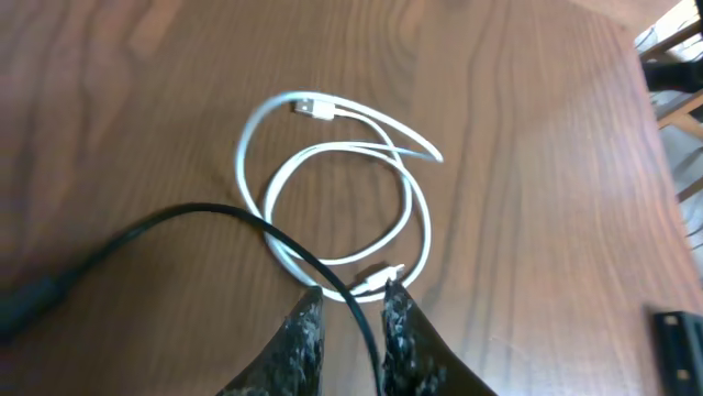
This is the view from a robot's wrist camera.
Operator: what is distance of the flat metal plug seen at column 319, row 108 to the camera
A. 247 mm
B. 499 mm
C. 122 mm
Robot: A
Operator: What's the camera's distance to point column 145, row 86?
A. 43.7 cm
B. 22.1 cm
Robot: B
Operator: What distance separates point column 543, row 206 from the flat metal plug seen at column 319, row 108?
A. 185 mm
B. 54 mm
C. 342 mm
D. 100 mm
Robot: A
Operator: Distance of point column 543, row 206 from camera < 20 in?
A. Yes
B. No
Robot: A
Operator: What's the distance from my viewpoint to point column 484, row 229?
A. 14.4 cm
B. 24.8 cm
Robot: B
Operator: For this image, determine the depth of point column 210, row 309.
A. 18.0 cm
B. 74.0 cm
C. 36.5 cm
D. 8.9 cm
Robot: A
